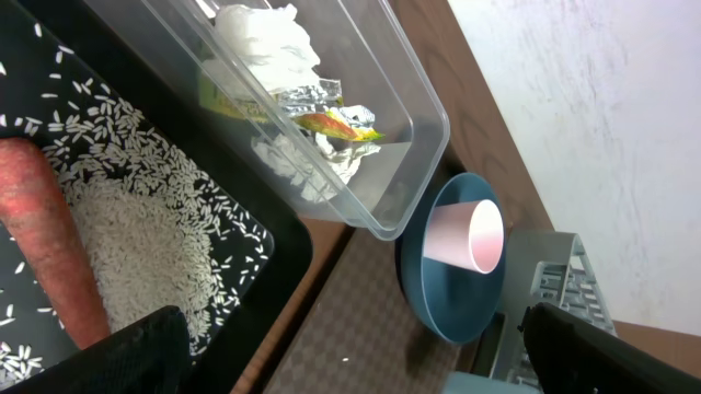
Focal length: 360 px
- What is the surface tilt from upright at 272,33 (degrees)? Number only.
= 77
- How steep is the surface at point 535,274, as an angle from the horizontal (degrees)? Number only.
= 77
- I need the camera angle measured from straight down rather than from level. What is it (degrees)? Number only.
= 44
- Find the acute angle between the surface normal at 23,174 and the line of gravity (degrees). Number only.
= 7
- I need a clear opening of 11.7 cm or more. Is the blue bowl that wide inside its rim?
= Yes.
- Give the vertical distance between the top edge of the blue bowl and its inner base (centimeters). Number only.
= 4.2
